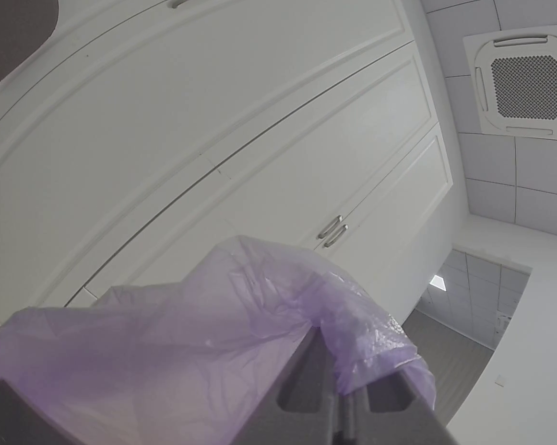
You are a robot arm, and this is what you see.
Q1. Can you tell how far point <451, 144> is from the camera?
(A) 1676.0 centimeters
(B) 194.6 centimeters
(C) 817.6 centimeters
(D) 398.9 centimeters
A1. B

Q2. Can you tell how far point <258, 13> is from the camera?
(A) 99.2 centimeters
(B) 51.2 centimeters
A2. B

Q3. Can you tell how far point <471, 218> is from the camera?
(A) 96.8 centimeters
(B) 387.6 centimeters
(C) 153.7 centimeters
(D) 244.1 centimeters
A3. D

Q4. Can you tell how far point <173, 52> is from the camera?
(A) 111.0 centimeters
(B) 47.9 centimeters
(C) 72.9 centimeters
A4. B

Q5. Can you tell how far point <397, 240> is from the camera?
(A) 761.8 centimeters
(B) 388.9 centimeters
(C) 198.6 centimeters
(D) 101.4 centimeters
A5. D

